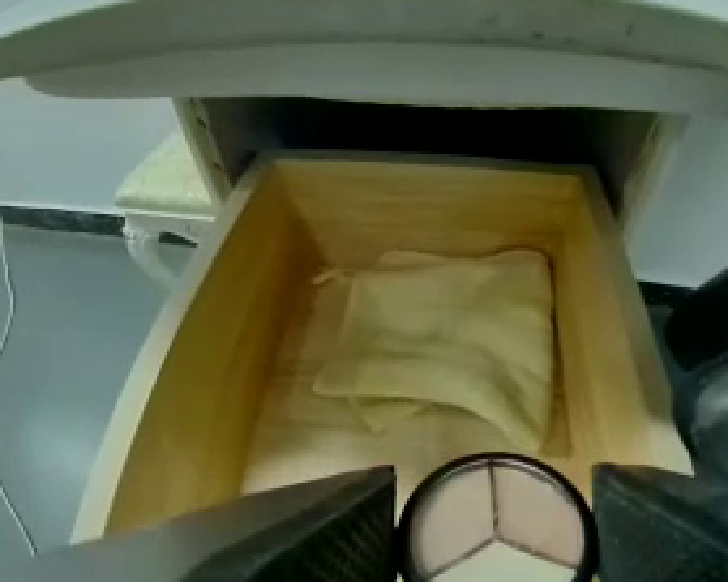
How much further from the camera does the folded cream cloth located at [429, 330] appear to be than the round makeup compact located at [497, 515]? 0.177m
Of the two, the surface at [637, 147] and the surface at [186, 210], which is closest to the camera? the surface at [637, 147]
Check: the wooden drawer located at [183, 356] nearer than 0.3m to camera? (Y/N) Y
